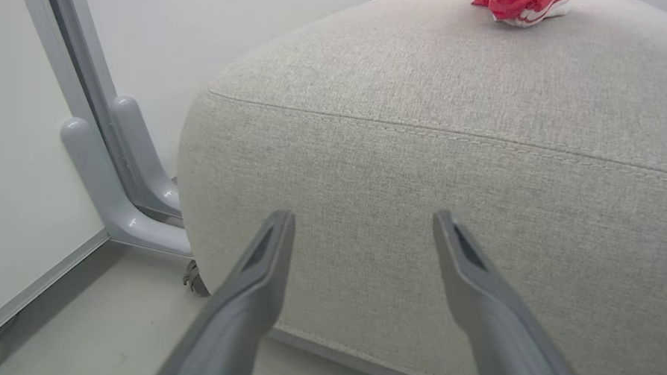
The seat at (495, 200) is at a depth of 20.7 centimeters.
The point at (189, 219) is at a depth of 35.1 centimeters.
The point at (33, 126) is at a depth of 45.2 centimeters.
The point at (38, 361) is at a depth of 47.6 centimeters.
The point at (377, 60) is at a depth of 27.8 centimeters.
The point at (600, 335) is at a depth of 20.5 centimeters.
